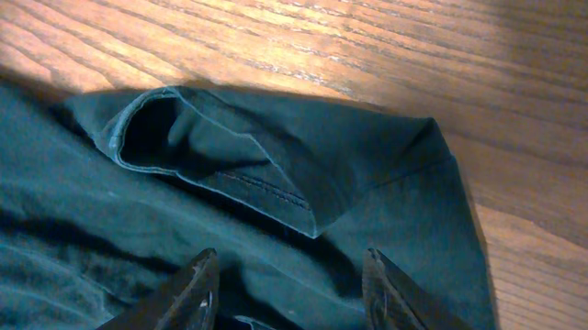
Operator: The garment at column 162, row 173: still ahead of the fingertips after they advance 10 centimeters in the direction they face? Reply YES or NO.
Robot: NO.
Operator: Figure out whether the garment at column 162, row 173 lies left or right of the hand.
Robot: Left.
